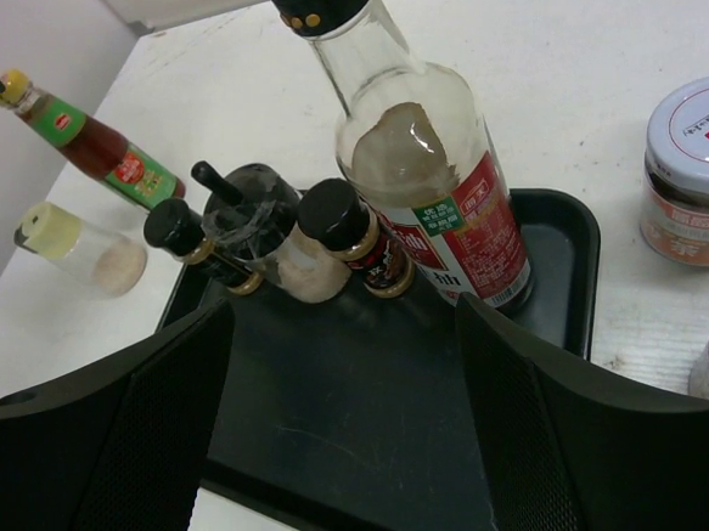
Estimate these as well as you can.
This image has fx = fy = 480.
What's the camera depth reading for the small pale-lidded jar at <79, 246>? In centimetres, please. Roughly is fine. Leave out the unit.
45

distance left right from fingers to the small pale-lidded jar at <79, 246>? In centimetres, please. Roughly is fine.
26 left

